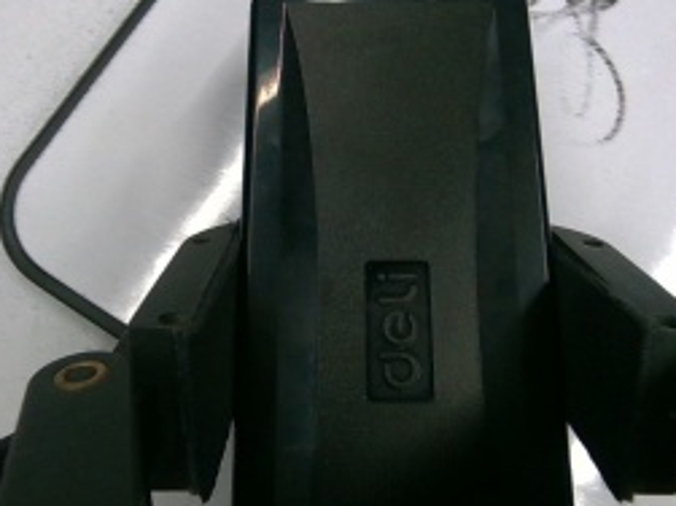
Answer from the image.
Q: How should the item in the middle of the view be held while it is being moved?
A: Grip it evenly by its two long sides so that it doesn't twist or slip.
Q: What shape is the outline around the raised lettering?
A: A rectangle with rounded corners
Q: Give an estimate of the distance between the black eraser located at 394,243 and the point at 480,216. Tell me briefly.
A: Around 1.3 cm, point to point.
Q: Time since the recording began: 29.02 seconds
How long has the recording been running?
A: The recording has been running for 29.02 seconds.
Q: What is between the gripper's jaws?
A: A black deli-branded object
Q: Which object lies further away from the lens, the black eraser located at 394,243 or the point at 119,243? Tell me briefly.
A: It's the point at 119,243.
